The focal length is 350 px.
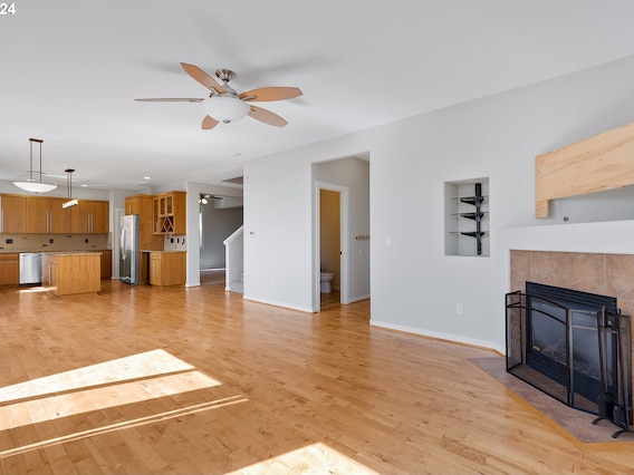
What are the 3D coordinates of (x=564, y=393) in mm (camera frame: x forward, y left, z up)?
(2556, -1827, -1151)

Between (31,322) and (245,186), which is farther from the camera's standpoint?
(245,186)

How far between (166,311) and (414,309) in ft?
12.7

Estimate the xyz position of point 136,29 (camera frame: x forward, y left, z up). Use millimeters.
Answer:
(2441, 1251, 1445)

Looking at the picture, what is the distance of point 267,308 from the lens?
5.87 m

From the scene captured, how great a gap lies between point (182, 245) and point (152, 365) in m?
6.07

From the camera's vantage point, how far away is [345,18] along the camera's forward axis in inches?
92.1

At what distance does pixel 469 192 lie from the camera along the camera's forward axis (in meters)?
4.05

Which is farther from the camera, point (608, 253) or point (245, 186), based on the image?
point (245, 186)

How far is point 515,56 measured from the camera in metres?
2.85

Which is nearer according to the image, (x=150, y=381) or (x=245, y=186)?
(x=150, y=381)

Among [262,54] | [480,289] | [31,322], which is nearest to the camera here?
[262,54]

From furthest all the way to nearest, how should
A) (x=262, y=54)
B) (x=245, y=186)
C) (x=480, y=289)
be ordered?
(x=245, y=186) > (x=480, y=289) > (x=262, y=54)

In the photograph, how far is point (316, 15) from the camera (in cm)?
230

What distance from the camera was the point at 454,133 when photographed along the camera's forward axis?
3894mm

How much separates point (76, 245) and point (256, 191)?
6904 mm

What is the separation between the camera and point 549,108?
10.6 feet

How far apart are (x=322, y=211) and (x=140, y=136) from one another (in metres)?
3.85

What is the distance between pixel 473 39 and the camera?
8.51 ft

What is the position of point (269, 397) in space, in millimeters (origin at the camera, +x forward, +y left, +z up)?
(2606, 353, -1194)

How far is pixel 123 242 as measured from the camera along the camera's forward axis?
30.4ft

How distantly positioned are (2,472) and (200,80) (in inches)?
103

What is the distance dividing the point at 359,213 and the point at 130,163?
4599 mm
